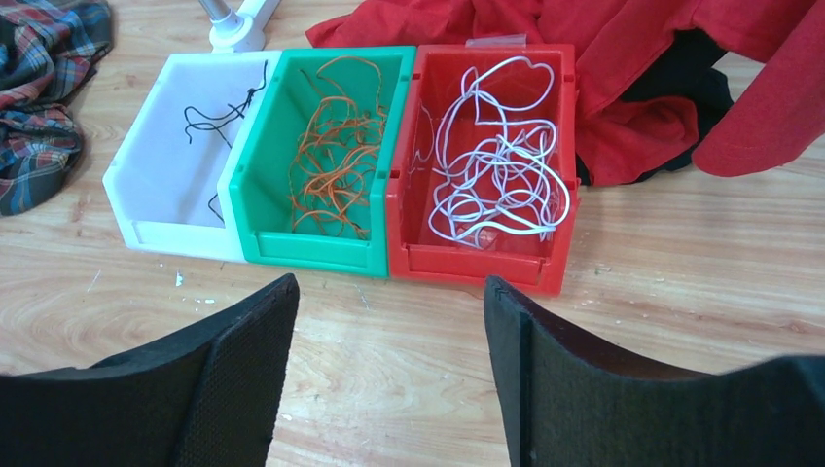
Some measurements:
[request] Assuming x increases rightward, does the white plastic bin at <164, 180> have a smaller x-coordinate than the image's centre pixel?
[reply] yes
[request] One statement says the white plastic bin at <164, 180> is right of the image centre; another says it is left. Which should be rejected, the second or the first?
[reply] the first
